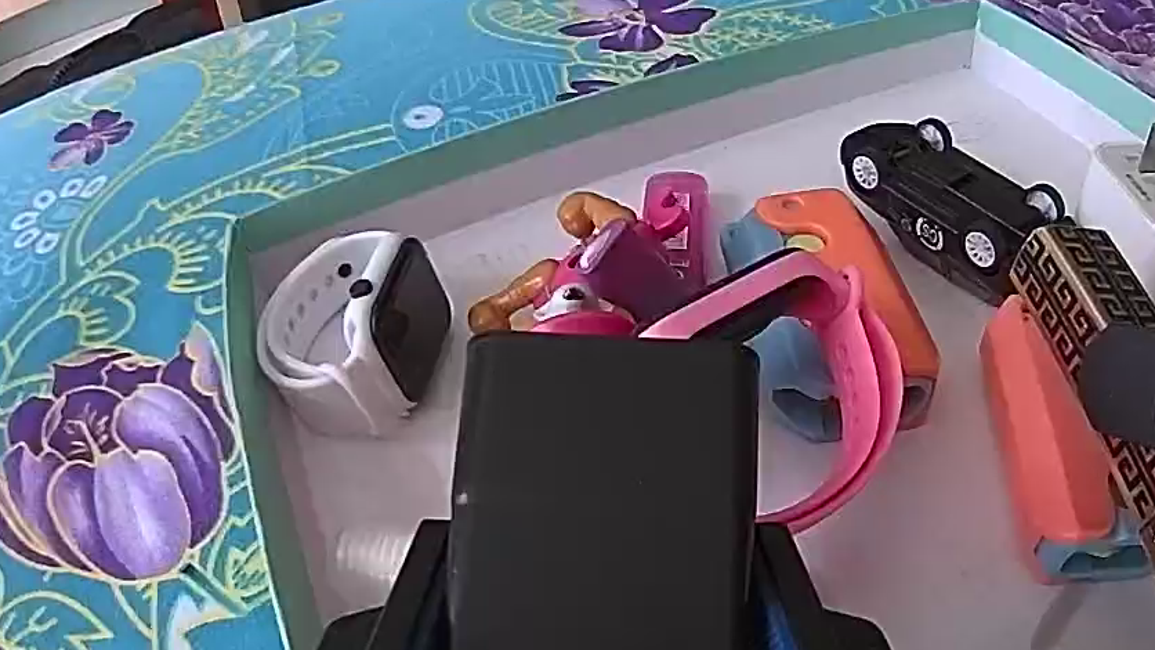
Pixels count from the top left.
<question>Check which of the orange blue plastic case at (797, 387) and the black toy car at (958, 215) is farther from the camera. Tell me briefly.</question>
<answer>The black toy car is the farther one.</answer>
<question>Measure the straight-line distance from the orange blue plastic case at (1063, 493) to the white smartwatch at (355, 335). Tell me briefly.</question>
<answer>That's roughly 6.2 inches.</answer>
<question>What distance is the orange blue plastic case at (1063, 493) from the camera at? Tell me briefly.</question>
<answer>Close to 5.9 inches.</answer>
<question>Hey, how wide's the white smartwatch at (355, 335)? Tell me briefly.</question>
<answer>Close to 2.0 inches.</answer>
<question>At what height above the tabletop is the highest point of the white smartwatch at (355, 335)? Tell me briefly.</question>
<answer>It reaches 1.3 inches.</answer>
